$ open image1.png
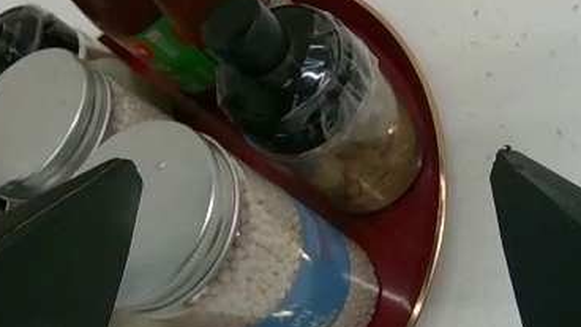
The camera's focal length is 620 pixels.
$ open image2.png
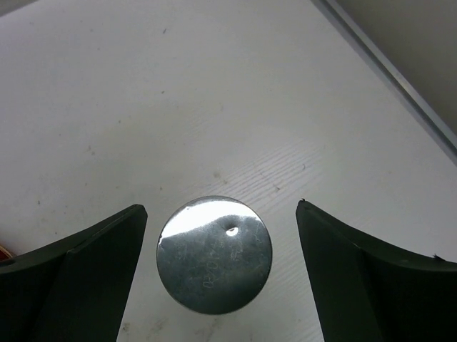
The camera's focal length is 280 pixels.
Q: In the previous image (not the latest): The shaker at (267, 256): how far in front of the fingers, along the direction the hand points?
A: 7 mm
